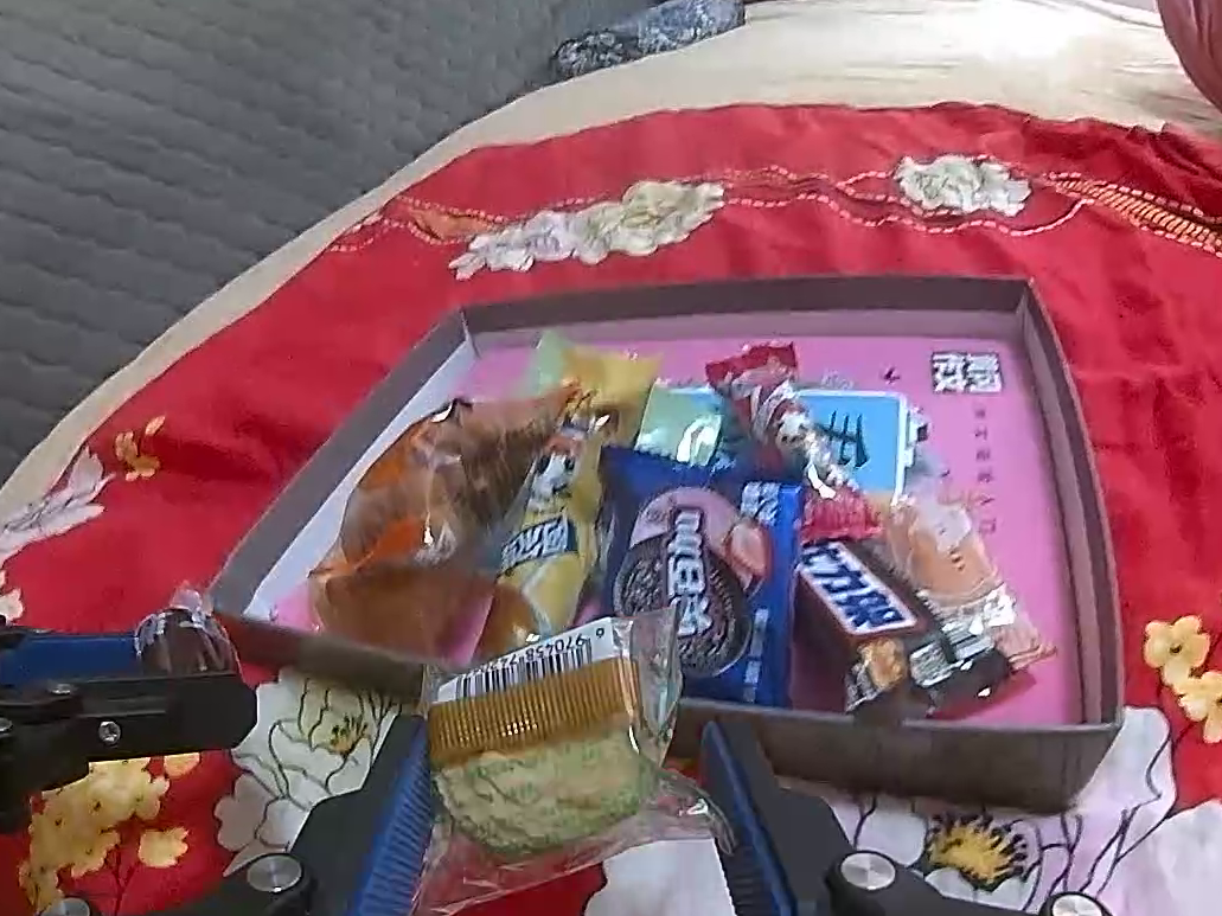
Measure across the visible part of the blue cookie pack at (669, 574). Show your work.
Physical size: about 5.3 cm
Edge pixels: (602, 570), (795, 584)
Apparent size = sqrt((795 - 602)^2 + (584 - 570)^2) = 194 px
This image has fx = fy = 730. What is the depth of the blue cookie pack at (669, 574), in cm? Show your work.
Distance from the camera = focal length * physical size / apparent size = 730 * 5.3 / 194 = 19.9 cm
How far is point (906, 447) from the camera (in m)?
0.253
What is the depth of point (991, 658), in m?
0.151
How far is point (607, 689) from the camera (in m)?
0.107
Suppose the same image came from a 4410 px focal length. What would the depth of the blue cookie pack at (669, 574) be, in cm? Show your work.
Distance from the camera = focal length * physical size / apparent size = 4410 * 5.3 / 194 = 120.5 cm
